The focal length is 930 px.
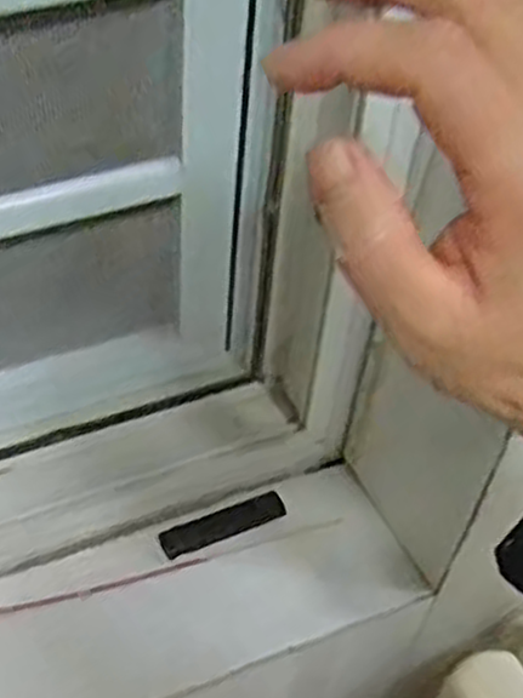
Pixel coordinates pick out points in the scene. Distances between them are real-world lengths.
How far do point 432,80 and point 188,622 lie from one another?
381 mm

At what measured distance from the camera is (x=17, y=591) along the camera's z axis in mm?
539

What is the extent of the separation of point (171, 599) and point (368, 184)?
0.356 m

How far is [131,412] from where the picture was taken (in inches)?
22.89

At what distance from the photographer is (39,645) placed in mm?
527

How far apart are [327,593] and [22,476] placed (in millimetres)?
198

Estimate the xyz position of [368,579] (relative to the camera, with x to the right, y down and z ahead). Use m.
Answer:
(0.065, 0.140, 0.549)

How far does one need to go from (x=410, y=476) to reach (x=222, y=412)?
0.421 feet

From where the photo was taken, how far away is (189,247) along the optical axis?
52.1cm

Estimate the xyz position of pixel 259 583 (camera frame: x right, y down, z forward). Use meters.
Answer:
(-0.001, 0.142, 0.547)

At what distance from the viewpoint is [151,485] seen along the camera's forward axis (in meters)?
0.587

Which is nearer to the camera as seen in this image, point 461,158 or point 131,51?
point 461,158

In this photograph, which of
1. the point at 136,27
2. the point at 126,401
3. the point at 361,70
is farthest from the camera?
the point at 126,401

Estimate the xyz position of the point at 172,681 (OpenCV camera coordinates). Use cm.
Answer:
(-5.3, 19.7, 52.5)

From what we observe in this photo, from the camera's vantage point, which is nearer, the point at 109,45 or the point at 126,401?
the point at 109,45

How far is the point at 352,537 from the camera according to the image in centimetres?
56.3

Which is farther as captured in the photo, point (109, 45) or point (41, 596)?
point (41, 596)

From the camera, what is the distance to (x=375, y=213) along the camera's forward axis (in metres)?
0.257

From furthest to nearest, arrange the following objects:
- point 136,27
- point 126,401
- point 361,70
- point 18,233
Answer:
point 126,401
point 18,233
point 136,27
point 361,70

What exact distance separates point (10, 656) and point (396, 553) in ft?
0.798

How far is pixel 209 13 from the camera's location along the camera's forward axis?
43.4 cm

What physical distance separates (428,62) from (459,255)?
0.167 ft

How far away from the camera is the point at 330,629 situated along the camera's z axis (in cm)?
53.7
